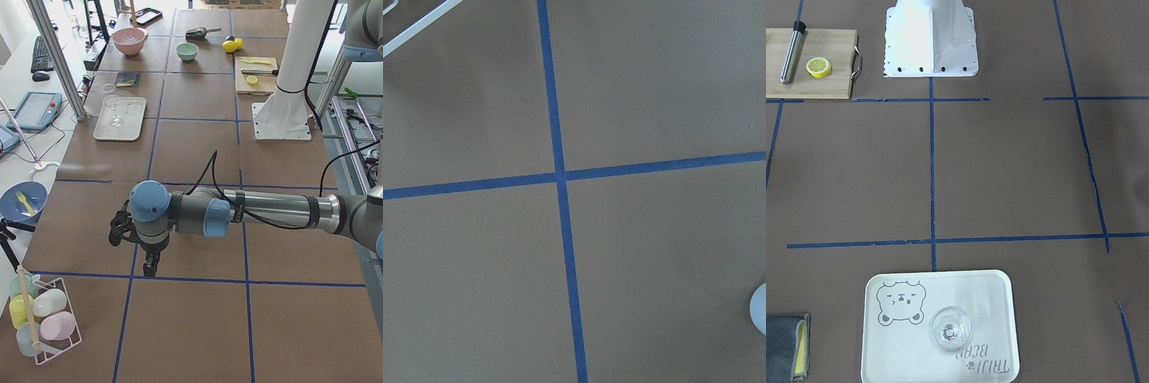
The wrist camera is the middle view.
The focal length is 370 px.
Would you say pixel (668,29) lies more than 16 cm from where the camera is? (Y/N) Y.
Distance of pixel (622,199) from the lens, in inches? 15.1
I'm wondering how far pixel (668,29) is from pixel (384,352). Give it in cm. 44.0
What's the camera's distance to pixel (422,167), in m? 0.370
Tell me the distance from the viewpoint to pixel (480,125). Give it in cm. 37.7
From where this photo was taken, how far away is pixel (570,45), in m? 0.389
